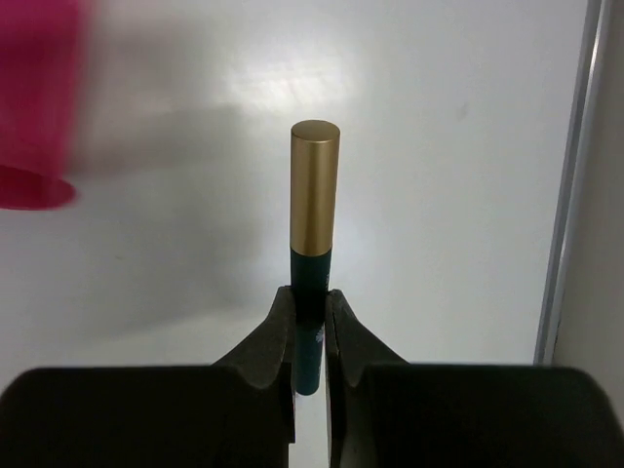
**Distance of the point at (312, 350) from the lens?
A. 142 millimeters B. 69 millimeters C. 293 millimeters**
A

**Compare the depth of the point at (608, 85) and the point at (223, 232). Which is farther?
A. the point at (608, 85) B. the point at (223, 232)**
A

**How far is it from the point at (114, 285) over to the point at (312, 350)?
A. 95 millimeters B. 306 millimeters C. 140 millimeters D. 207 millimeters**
C

